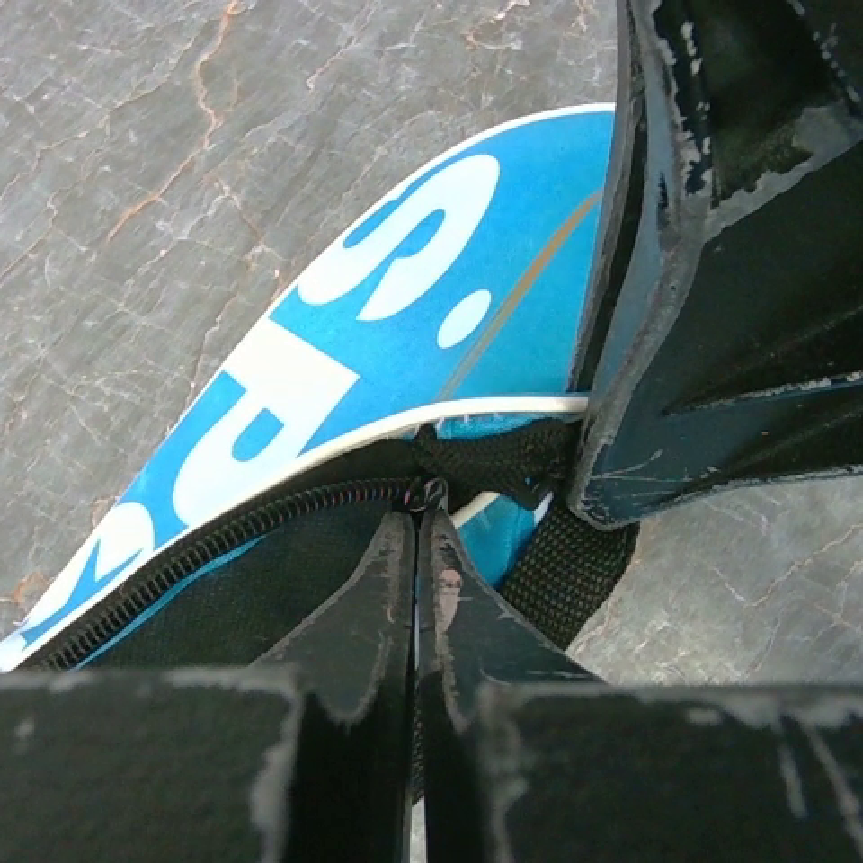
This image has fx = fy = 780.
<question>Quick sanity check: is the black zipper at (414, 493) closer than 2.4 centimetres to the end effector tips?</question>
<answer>Yes.</answer>
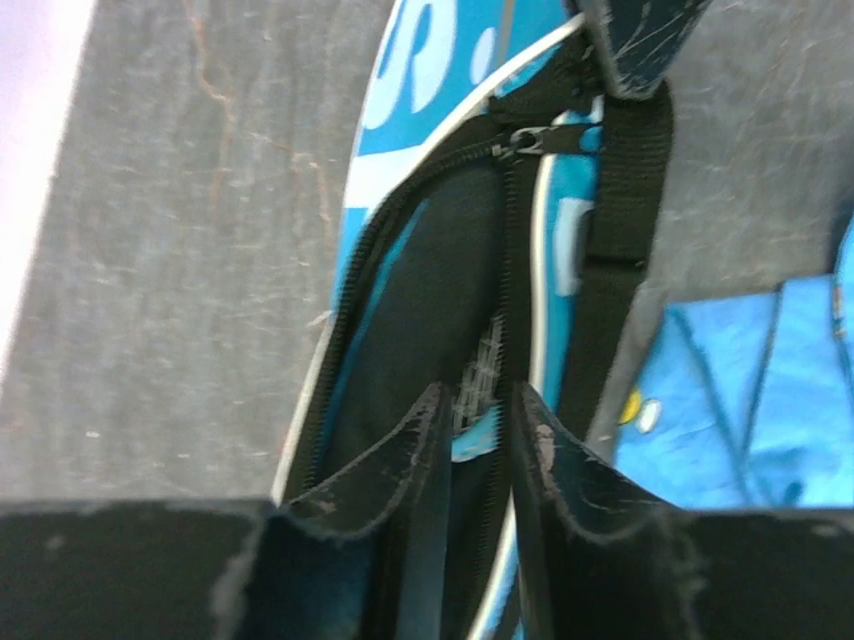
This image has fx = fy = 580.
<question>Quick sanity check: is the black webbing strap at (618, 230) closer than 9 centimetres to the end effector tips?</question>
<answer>Yes.</answer>
